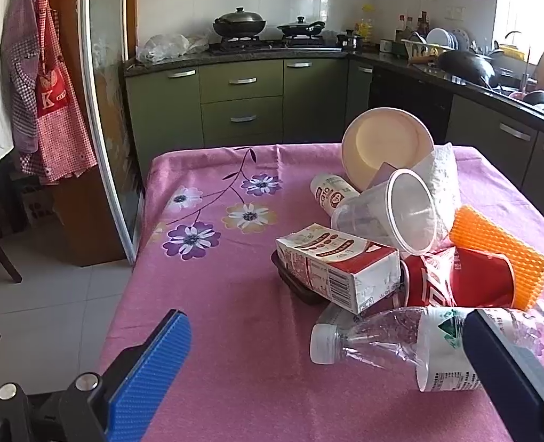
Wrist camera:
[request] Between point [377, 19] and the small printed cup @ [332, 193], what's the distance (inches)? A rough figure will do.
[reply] It comes to 86 in.
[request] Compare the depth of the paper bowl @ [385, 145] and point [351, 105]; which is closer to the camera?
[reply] The paper bowl @ [385, 145], it seems.
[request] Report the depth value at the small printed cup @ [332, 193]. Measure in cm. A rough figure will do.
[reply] Its depth is about 40 cm.
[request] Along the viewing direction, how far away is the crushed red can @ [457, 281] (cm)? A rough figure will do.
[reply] Approximately 25 cm.
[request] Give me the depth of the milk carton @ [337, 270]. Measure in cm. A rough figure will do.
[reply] It's roughly 24 cm from the lens.
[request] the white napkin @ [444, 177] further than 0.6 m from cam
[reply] No
